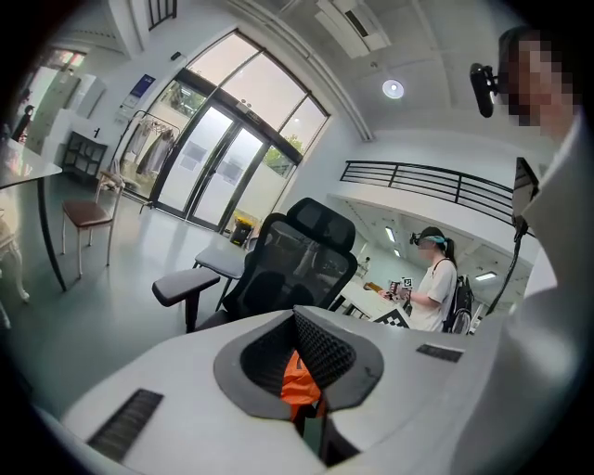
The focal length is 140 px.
| the surface at column 250, row 161 range from camera (m) | 2.88 |
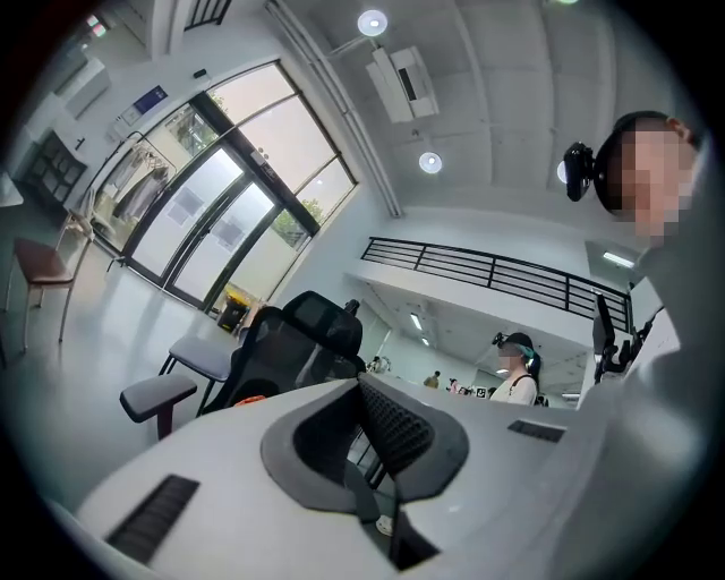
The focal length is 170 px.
| the surface at column 230, row 284 range from camera (m) | 2.65 |
